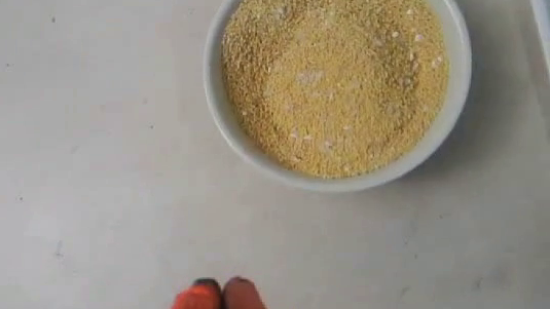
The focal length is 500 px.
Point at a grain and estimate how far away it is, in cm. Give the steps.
Pixel: (336, 65)
Edge pixels: (226, 86), (445, 55)
Apparent size = sqrt((445 - 226)**2 + (86 - 55)**2) = 221 px
Actual size ~ 10.8 cm
Distance from the camera = focal length * actual size / apparent size = 500 * 10.8 / 221 = 24.4 cm
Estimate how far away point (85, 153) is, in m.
0.320
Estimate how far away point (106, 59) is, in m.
0.323
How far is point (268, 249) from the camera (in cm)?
29.7
